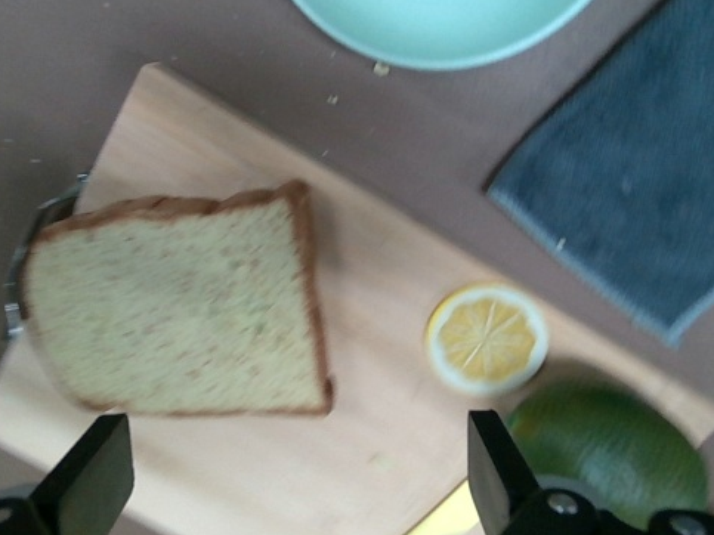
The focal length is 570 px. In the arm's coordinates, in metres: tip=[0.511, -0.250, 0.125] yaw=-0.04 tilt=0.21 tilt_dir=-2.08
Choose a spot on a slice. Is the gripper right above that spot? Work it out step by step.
Slice: at (173, 305)
Going straight down, the gripper lands at: (337, 262)
Error right in the image ~ -0.076 m
Error up in the image ~ -0.016 m
Image right, in the arm's axes = (cos(yaw), sin(yaw)) = (cos(-0.04), sin(-0.04)) = (0.999, -0.040)
Image up, in the arm's axes = (-sin(yaw), cos(yaw)) = (0.040, 0.999)
Move = error right * image right + error up * image up = -0.076 * (0.999, -0.040) + (-0.016) * (0.040, 0.999) = (-0.077, -0.013) m
Goal = tip + move = (0.511, -0.250) + (-0.077, -0.013) = (0.434, -0.263) m
Distance to move = sqrt((-0.077)**2 + (-0.013)**2) = 0.078 m
Lined up (within 0.02 m)? 0.078 >= 0.02, so no
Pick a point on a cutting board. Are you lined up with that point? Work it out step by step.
Cutting board: at (244, 489)
Going straight down, the gripper lands at: (337, 262)
Error right in the image ~ -0.054 m
Error up in the image ~ -0.139 m
Image right, in the arm's axes = (cos(yaw), sin(yaw)) = (cos(-0.04), sin(-0.04)) = (0.999, -0.040)
Image up, in the arm's axes = (-sin(yaw), cos(yaw)) = (0.040, 0.999)
Move = error right * image right + error up * image up = -0.054 * (0.999, -0.040) + (-0.139) * (0.040, 0.999) = (-0.060, -0.137) m
Goal = tip + move = (0.511, -0.250) + (-0.060, -0.137) = (0.451, -0.387) m
Distance to move = sqrt((-0.060)**2 + (-0.137)**2) = 0.150 m
Lined up (within 0.02 m)? 0.150 >= 0.02, so no
